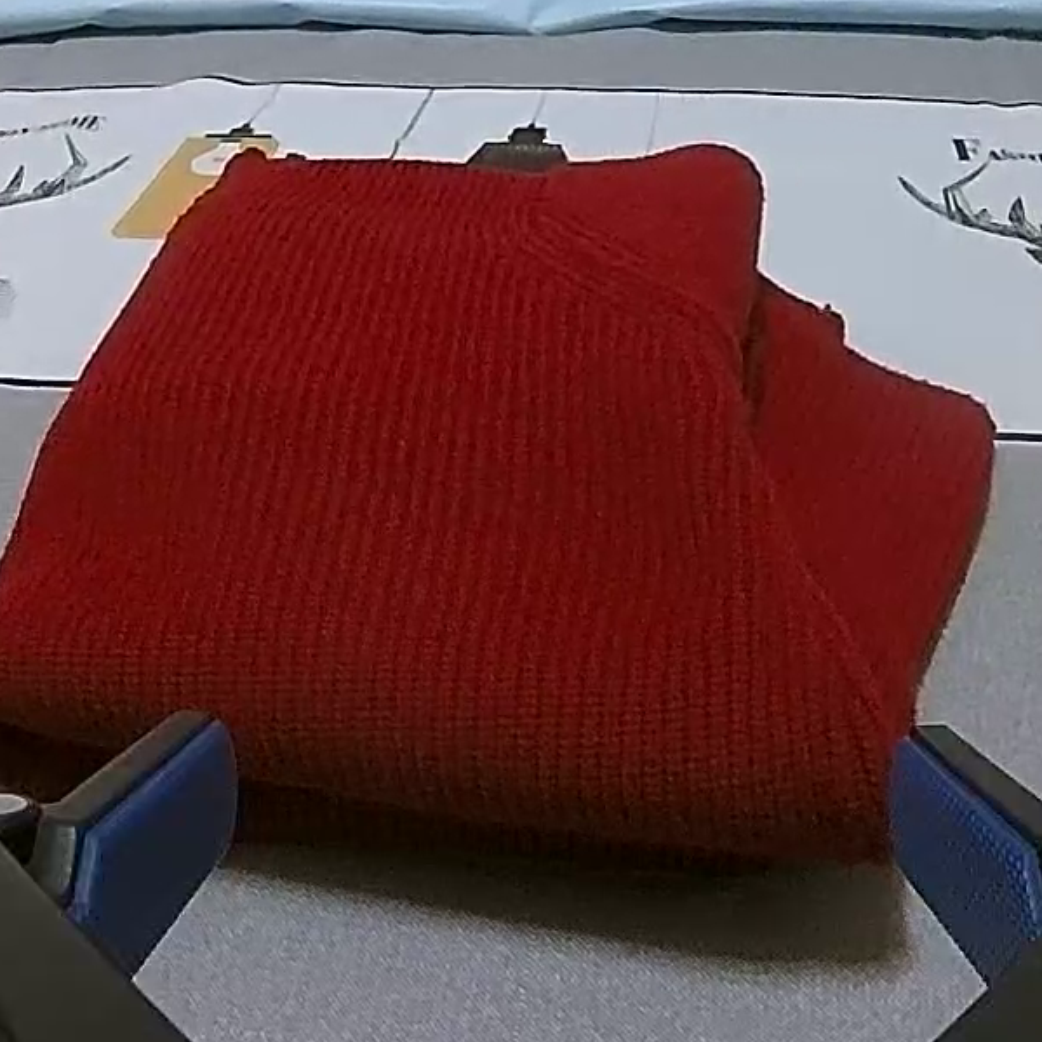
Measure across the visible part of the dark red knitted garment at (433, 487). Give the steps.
Actual span: about 32.0 cm
Edge pixels: (35, 467), (981, 516)
Span in pixels = sqrt((981 - 35)^2 + (516 - 467)^2) = 947 px
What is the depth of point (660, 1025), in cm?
30.3
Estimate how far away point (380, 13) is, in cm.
87.8
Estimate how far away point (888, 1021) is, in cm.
30.0
